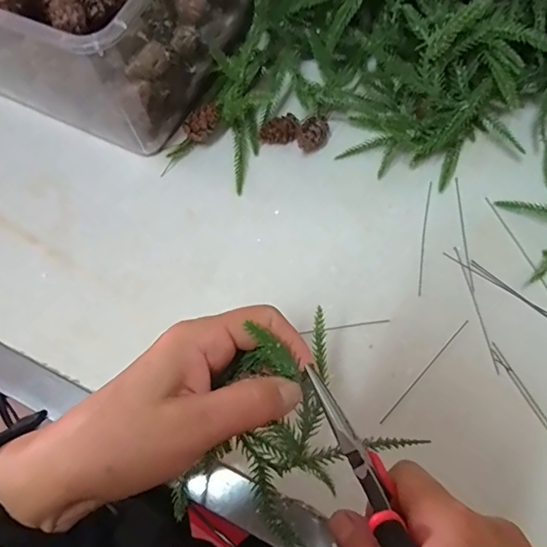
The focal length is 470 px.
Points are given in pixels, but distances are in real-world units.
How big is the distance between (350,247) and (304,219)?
0.045 metres

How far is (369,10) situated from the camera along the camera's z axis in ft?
1.305

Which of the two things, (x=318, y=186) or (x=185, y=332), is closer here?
(x=185, y=332)

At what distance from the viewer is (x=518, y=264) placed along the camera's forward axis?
361 millimetres

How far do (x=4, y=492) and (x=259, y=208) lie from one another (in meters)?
0.262

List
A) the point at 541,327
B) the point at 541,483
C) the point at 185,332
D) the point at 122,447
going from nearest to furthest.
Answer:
the point at 122,447 < the point at 185,332 < the point at 541,483 < the point at 541,327

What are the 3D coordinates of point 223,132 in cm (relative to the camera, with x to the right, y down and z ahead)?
(-4.4, -12.4, 41.2)

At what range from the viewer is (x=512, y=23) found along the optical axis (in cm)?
34.4

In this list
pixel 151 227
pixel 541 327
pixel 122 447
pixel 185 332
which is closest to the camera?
pixel 122 447

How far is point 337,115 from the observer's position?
409 mm

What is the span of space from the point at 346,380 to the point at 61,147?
12.12 inches

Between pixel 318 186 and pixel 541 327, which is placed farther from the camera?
pixel 318 186

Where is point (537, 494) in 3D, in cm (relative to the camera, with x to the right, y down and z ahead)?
(17.2, 14.4, 30.5)

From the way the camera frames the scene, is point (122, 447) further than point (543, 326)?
No

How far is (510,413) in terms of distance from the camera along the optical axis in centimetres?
32.4

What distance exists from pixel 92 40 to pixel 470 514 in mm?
298

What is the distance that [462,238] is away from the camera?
1.215 feet

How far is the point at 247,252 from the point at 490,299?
189mm

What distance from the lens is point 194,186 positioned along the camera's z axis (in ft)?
1.299

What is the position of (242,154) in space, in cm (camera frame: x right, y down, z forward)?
(-2.7, -10.2, 40.3)

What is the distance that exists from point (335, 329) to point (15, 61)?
1.033 feet

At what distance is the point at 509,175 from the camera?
0.389 metres

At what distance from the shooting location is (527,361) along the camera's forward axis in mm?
333
